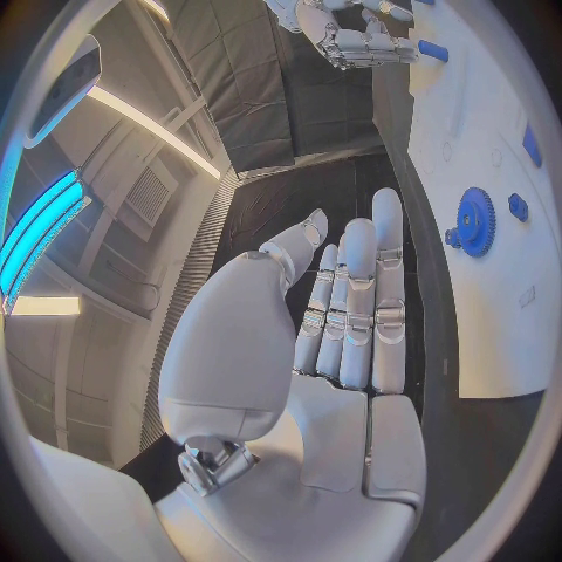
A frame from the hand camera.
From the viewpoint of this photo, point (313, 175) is 103 cm away.
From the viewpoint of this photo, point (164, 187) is 150 cm away.
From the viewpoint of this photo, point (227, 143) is 107 cm away.
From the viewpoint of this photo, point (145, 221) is 134 cm away.
